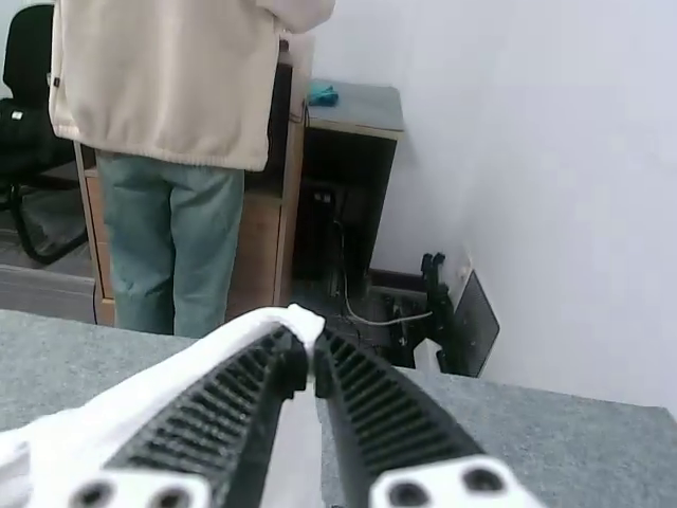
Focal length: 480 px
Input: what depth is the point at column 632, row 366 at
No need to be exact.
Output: approx. 73 cm
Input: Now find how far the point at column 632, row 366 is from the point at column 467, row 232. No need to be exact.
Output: approx. 81 cm
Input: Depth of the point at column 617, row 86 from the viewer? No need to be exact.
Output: approx. 86 cm
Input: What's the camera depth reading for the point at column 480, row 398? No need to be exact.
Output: approx. 54 cm
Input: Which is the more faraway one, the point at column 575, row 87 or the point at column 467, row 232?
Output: the point at column 467, row 232
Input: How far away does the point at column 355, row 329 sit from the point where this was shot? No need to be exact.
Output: approx. 161 cm
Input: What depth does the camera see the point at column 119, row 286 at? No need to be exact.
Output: approx. 115 cm
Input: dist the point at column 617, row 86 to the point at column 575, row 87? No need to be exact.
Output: approx. 14 cm
